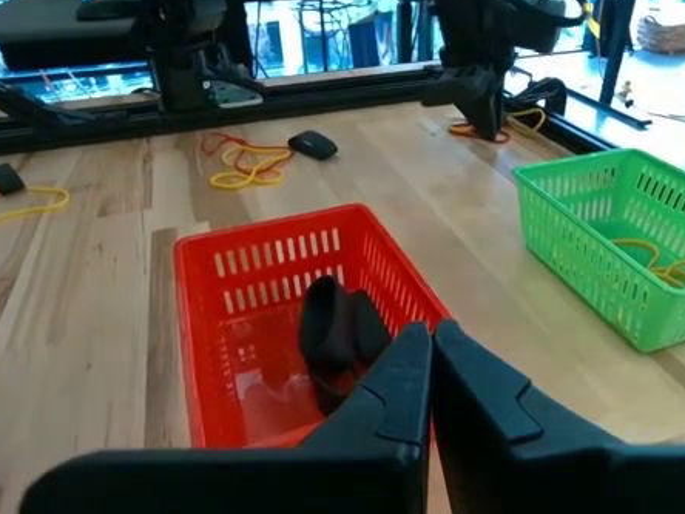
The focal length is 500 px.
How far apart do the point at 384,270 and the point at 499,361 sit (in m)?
0.201

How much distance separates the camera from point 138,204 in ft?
1.482

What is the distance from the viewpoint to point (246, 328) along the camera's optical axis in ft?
0.996

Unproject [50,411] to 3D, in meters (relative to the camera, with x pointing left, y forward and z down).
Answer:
(0.148, 0.267, 0.078)

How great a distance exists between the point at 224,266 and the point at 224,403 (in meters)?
0.087

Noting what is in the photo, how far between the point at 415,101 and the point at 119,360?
1.630 feet

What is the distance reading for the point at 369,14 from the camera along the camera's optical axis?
3.109 m

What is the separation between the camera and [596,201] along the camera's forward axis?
36.8 centimetres

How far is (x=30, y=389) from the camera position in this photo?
0.280 m

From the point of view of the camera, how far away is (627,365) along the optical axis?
0.262 meters

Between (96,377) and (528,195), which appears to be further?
(528,195)

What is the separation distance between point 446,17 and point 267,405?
0.373 metres

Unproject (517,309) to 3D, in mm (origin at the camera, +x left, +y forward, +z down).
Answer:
(-110, 307, 33)

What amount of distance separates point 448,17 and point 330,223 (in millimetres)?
262

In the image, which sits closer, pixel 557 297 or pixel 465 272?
pixel 557 297

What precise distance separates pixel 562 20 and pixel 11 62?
2.672 ft

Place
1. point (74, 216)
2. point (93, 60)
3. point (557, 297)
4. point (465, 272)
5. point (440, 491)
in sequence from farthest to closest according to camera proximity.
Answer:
1. point (93, 60)
2. point (74, 216)
3. point (465, 272)
4. point (557, 297)
5. point (440, 491)

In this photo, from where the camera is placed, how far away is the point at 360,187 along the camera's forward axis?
455 mm

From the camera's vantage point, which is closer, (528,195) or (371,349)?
(371,349)

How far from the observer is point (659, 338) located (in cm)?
25.5

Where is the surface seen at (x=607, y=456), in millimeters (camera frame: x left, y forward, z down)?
(-20, 36, 15)

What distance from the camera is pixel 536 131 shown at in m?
0.544

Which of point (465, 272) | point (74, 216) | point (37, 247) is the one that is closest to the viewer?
point (465, 272)
